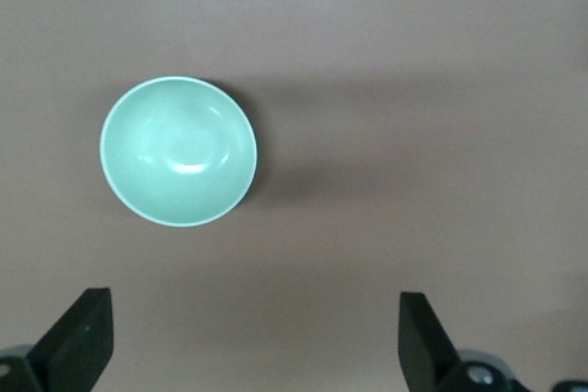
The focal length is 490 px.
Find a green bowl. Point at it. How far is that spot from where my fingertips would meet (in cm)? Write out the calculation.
Where the fingertips would meet: pixel (260, 301), depth ≈ 16.4 cm
Green bowl: pixel (178, 140), depth ≈ 46.7 cm
Ahead = object depth - fingertip depth = 46.7 - 16.4 = 30.3 cm
Right of the fingertips ≈ -9.8 cm
Down from the fingertips ≈ -4.4 cm
Straight-line distance = sqrt(ahead^2 + right^2 + down^2) = sqrt(30.3^2 + (-9.8)^2 + (-4.4)^2) = 32.1 cm
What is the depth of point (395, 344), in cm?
52.4
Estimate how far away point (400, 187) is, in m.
0.48
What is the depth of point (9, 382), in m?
0.10
